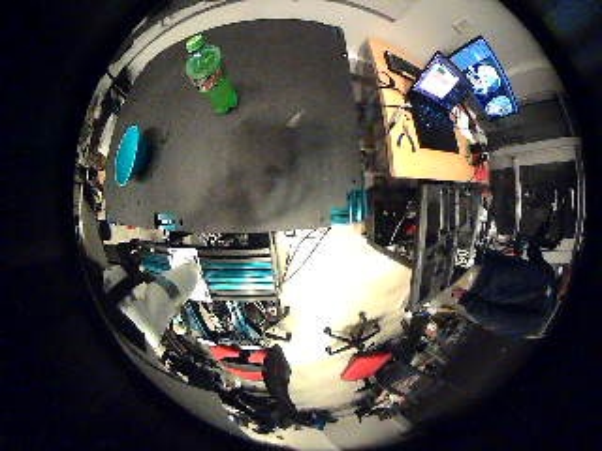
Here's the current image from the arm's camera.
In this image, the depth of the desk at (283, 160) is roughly 32.9 cm.
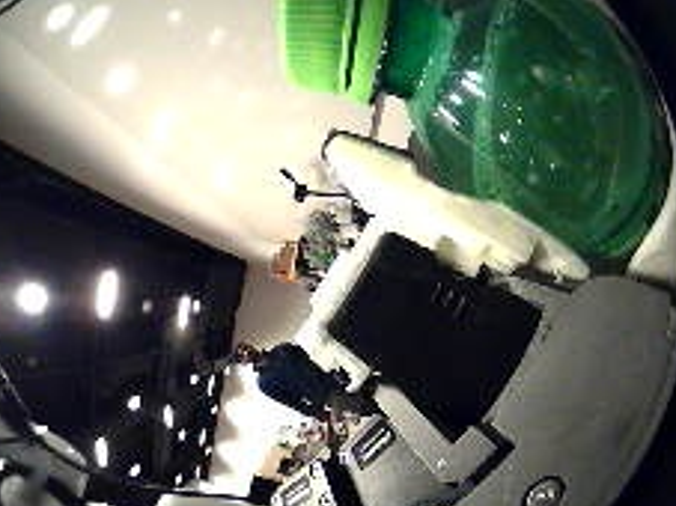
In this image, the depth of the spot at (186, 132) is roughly 89.7 cm.
